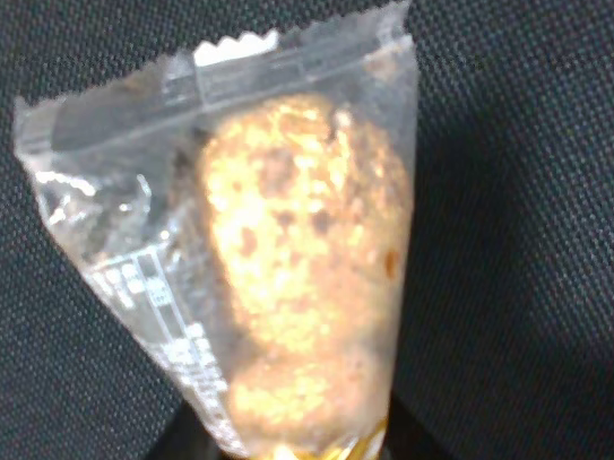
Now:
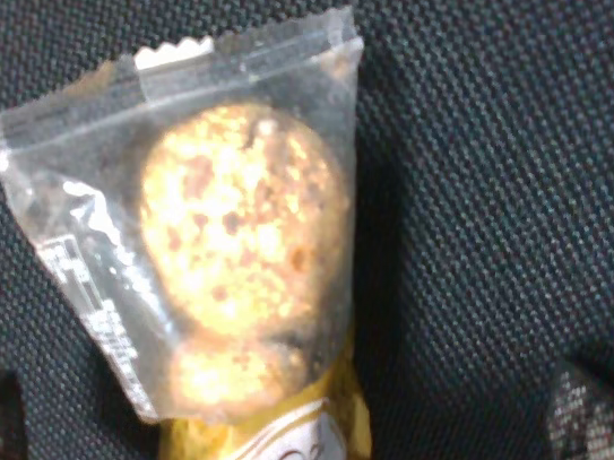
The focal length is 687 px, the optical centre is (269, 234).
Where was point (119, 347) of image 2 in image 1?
moved
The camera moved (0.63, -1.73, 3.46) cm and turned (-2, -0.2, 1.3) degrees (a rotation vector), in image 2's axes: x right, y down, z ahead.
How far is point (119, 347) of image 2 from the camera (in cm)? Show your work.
Match in image 1: it moved, so can't triangulate
Depth by eye ≈ 10.6 cm
